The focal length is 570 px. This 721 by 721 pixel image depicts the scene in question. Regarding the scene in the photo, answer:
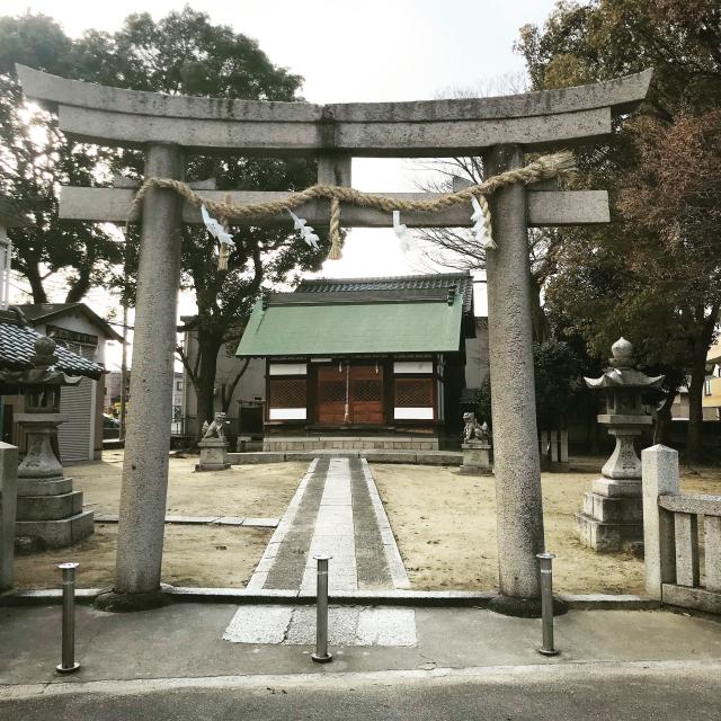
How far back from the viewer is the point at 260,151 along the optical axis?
18.6 feet

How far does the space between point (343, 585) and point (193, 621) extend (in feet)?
5.28

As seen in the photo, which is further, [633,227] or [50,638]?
[633,227]

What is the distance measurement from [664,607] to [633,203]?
8.96 m

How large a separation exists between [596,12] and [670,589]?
14131 millimetres

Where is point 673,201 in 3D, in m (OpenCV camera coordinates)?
(5.79, -2.95, 10.60)

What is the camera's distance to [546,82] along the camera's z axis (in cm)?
1526

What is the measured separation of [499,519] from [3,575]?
4688mm

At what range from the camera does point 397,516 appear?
10.6 metres

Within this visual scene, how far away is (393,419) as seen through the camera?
21.5 meters

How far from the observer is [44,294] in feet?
81.7

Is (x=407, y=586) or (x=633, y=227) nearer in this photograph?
(x=407, y=586)

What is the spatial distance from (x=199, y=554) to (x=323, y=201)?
4862 mm

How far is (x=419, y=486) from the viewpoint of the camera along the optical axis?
1474 cm

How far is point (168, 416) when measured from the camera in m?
5.43

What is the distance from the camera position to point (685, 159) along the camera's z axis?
399 inches

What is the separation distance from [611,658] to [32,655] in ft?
14.1

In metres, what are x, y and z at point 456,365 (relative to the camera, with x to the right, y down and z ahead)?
(4.24, 0.22, 25.23)

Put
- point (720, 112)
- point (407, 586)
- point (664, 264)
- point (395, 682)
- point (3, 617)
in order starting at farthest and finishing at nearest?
point (664, 264) → point (720, 112) → point (407, 586) → point (3, 617) → point (395, 682)

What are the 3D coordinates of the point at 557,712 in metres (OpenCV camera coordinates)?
(1.20, 2.16, 3.51)

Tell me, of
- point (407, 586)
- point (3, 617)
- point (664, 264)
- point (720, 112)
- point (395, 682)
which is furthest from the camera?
point (664, 264)

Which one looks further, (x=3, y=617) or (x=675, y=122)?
(x=675, y=122)

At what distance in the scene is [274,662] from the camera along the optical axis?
4.18 m
